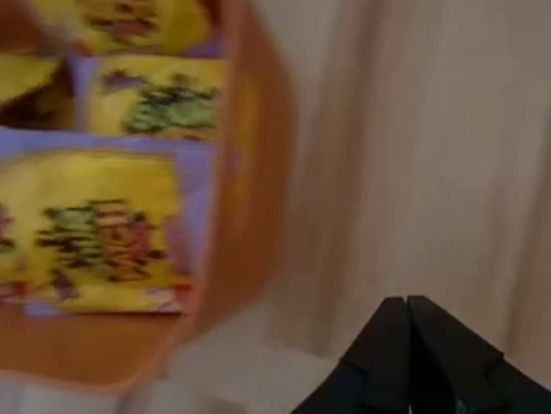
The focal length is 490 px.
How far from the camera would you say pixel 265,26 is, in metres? 0.218
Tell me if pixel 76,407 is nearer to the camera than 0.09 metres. no
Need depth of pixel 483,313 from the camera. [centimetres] 17.2
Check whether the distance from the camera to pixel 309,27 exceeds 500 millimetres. no
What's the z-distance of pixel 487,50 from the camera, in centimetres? 18.1
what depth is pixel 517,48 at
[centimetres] 17.6
